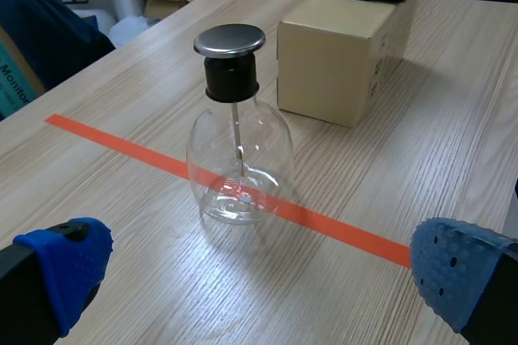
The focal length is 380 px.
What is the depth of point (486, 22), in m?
0.54
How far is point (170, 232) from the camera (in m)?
0.35
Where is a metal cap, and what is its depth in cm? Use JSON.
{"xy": [225, 41], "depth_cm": 25.2}
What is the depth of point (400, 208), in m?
0.34
